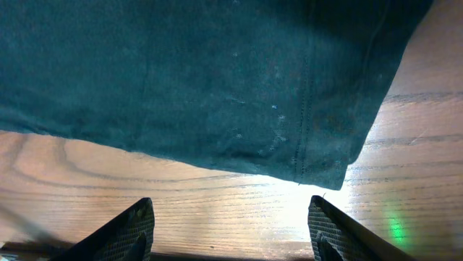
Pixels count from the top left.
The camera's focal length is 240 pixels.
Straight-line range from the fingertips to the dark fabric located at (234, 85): 61 mm.
